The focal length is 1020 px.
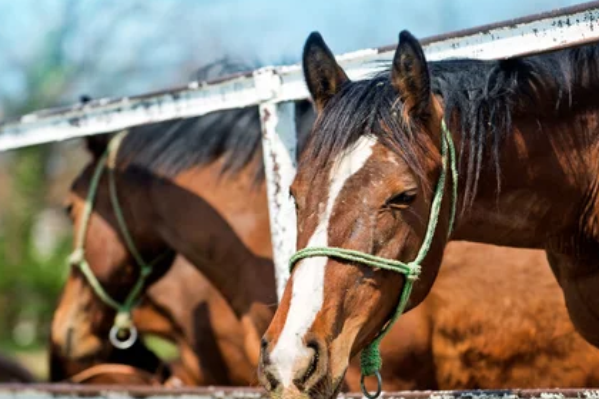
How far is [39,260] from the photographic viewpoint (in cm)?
2020

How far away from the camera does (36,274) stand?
19.7m

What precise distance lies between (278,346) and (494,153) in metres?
0.80

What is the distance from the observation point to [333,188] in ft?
7.64

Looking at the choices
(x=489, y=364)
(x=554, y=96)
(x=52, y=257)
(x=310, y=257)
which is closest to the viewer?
(x=310, y=257)

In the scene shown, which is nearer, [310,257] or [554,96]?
[310,257]

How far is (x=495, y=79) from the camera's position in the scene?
8.59 ft

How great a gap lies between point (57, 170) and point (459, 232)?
2296 centimetres

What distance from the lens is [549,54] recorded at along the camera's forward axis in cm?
273

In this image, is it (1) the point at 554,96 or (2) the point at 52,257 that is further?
(2) the point at 52,257

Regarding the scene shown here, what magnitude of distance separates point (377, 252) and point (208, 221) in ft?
5.99

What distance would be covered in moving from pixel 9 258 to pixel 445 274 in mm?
17730

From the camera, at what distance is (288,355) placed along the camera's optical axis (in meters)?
2.11

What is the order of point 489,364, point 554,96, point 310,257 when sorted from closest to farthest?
point 310,257
point 554,96
point 489,364

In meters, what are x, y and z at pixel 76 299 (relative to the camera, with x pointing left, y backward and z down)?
(0.96, -4.38, 0.43)

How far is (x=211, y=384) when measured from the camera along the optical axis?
4529 mm

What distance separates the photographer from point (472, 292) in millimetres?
3807

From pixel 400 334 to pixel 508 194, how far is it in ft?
4.08

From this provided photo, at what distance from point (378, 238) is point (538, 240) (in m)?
0.64

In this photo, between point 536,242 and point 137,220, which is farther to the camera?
point 137,220

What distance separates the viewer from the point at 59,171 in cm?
2477

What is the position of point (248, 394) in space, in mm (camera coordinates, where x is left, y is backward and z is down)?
(149, -3003, 574)

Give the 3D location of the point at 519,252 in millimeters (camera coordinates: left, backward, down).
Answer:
(-828, -3817, 201)
